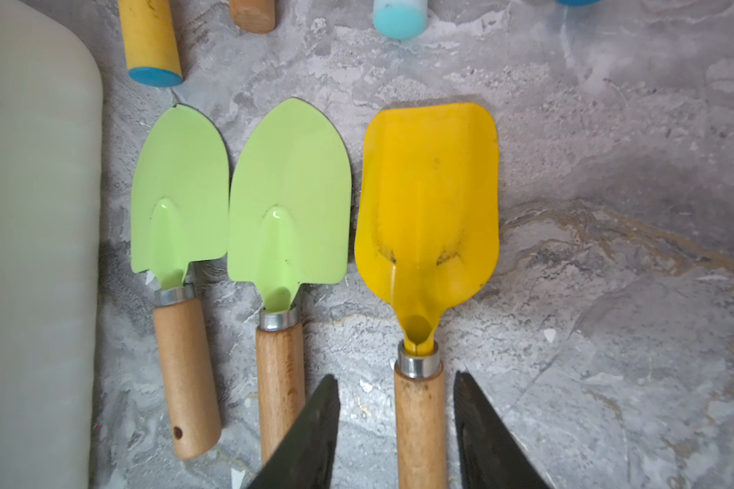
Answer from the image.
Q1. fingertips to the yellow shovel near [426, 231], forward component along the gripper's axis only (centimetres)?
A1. 4.8

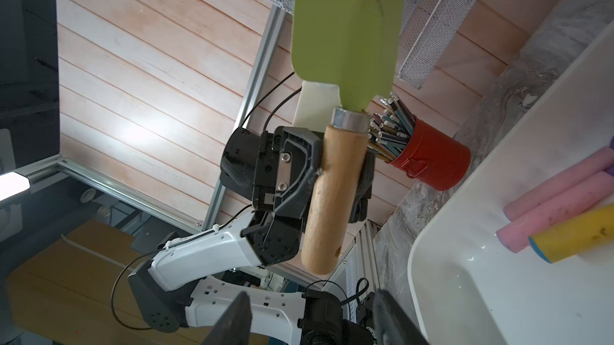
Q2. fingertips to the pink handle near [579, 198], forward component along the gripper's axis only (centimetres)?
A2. 11.3

